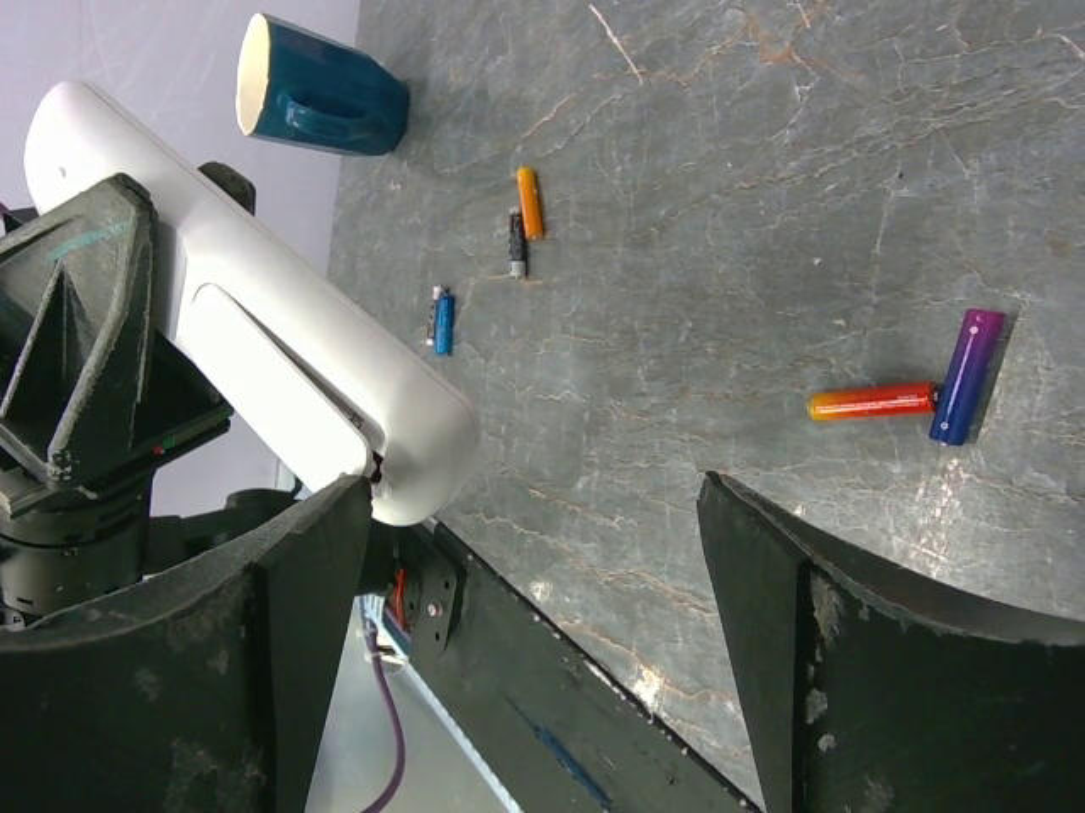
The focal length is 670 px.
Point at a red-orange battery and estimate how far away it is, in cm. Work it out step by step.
Location: (902, 398)
Edges: (807, 406), (936, 397)
Size in pixels = √((936 - 807)² + (406 - 397)²) = 129 px
Actual size ≈ 4.2 cm
Depth = focal length · actual size / size in pixels = 670 · 4.2 / 129 = 21.8 cm
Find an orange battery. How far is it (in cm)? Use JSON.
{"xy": [526, 176], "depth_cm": 38.7}
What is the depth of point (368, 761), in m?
0.562
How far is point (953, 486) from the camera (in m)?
0.214
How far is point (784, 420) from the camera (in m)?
0.263
